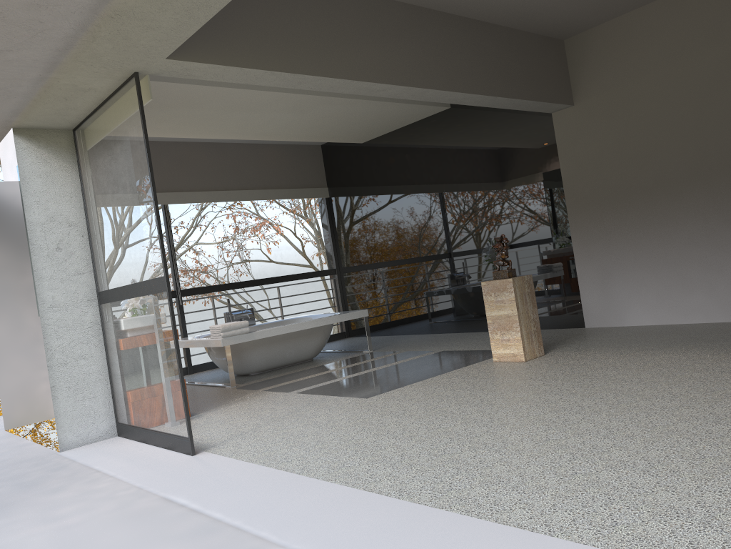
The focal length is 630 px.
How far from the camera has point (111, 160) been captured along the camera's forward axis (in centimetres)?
558

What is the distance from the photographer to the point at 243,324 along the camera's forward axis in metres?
6.43

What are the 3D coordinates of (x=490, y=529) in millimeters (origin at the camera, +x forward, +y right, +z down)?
(2117, 419, 872)

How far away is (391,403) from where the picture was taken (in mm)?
4385

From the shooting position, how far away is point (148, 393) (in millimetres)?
2845

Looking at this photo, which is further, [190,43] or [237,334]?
[237,334]

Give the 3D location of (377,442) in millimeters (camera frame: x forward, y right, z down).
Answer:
(3434, 64, 943)

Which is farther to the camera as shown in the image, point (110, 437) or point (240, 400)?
point (240, 400)

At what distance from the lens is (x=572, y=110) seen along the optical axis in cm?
657

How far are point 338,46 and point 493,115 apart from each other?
3.26 metres

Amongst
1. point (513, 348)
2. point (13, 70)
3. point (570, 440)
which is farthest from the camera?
point (513, 348)

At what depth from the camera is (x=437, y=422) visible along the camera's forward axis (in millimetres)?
3655

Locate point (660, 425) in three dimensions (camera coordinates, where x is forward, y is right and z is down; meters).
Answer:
(2.96, 1.38, 0.74)

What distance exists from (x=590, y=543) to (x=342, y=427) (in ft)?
7.12

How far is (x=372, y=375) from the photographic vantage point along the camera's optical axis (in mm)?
5723

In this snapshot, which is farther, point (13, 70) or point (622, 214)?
point (622, 214)

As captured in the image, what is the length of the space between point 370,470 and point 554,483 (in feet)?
2.89

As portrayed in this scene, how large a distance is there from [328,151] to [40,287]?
5785 mm

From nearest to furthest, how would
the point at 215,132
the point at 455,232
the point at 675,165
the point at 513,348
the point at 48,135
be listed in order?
the point at 48,135, the point at 513,348, the point at 675,165, the point at 215,132, the point at 455,232

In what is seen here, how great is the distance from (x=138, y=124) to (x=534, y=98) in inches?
142

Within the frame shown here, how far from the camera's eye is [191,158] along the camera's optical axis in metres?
8.35

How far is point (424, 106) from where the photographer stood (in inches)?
297

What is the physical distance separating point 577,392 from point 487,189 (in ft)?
13.2
